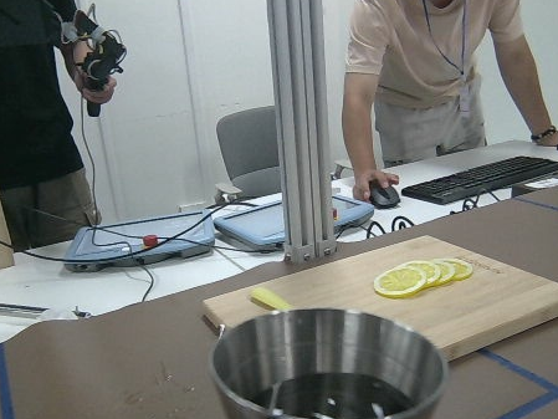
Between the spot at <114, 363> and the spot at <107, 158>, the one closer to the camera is the spot at <114, 363>.
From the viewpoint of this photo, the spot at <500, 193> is 1.35 m away.
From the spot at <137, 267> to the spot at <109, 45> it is 0.48 m.
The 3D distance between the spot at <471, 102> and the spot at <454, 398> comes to 1.47 m.
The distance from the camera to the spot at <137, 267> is 1.11 m.
